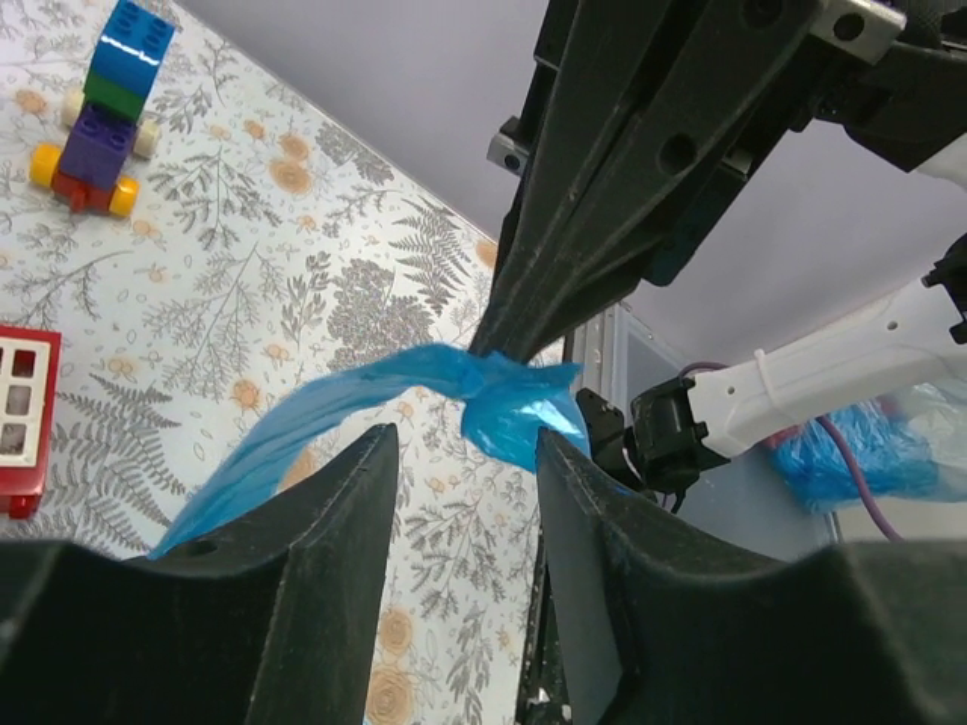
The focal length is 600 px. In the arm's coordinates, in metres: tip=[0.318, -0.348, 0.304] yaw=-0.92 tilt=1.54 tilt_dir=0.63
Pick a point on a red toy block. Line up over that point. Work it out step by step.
Red toy block: at (27, 351)
Spot straight below the gripper: (178, 641)
Offset right in the image: about -0.127 m
Offset up in the image: about 0.125 m
Image right, in the arm's axes = (cos(yaw), sin(yaw)) = (cos(-0.92), sin(-0.92)) = (0.606, -0.796)
Image up, in the arm's axes = (-sin(yaw), cos(yaw)) = (0.796, 0.606)
Move = offset right * image right + offset up * image up = -0.127 * (0.606, -0.796) + 0.125 * (0.796, 0.606) = (0.023, 0.177) m
Goal = tip + move = (0.318, -0.348) + (0.023, 0.177) = (0.341, -0.171) m
Distance to move = sqrt(0.023^2 + 0.177^2) = 0.178 m
Lined up already (within 0.02 m)? 0.178 >= 0.02, so no
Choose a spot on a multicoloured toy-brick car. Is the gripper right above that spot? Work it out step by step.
Multicoloured toy-brick car: at (101, 114)
Spot straight below the gripper: (178, 641)
Offset right in the image: about -0.151 m
Offset up in the image: about 0.274 m
Image right, in the arm's axes = (cos(yaw), sin(yaw)) = (cos(-0.92), sin(-0.92)) = (0.606, -0.796)
Image up, in the arm's axes = (-sin(yaw), cos(yaw)) = (0.796, 0.606)
Move = offset right * image right + offset up * image up = -0.151 * (0.606, -0.796) + 0.274 * (0.796, 0.606) = (0.127, 0.286) m
Goal = tip + move = (0.318, -0.348) + (0.127, 0.286) = (0.445, -0.062) m
Distance to move = sqrt(0.127^2 + 0.286^2) = 0.313 m
Lined up (within 0.02 m)? 0.313 >= 0.02, so no
